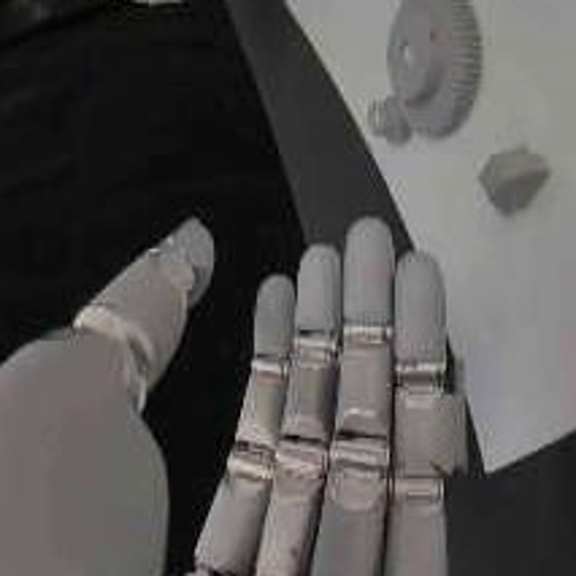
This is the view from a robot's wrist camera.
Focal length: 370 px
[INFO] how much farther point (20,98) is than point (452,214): 88.8 centimetres
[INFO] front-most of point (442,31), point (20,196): point (442,31)
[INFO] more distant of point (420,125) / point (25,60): point (25,60)
